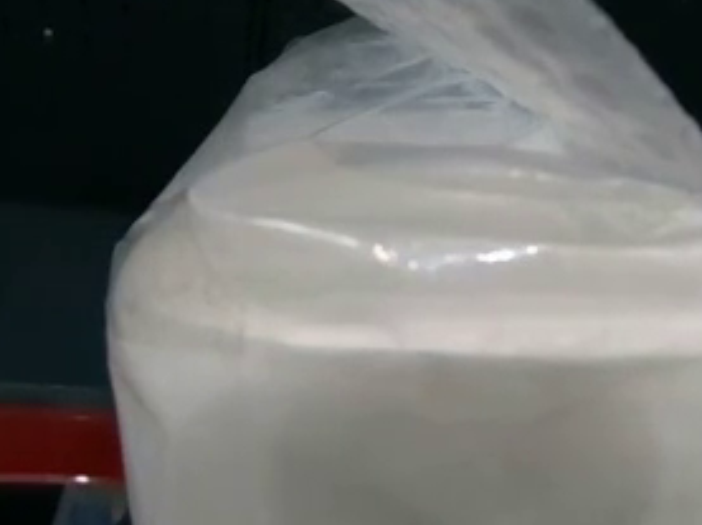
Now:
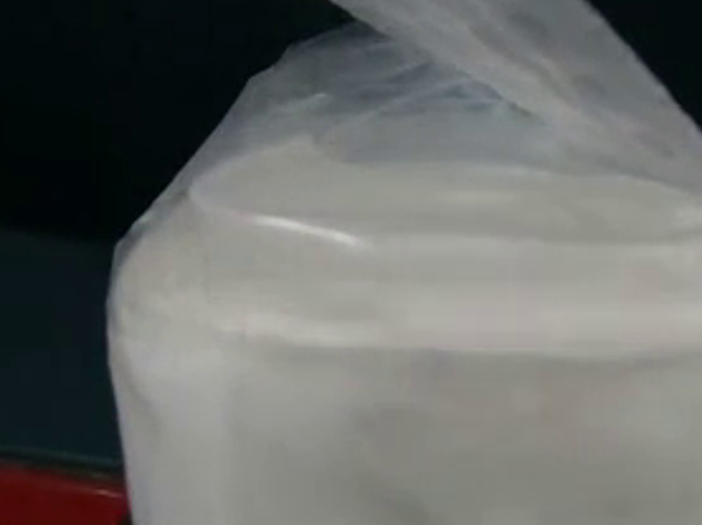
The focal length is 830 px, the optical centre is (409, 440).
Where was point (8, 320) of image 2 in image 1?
out of view
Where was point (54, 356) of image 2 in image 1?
out of view
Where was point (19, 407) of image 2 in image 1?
out of view
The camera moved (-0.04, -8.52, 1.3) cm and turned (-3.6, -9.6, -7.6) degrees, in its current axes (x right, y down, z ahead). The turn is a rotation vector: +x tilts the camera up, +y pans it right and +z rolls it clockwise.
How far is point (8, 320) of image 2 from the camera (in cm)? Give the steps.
Match in image 1: out of view, so can't triangulate
Depth by eye ≈ 41.0 cm
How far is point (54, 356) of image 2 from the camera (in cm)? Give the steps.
Match in image 1: out of view, so can't triangulate
Depth by eye ≈ 40.3 cm
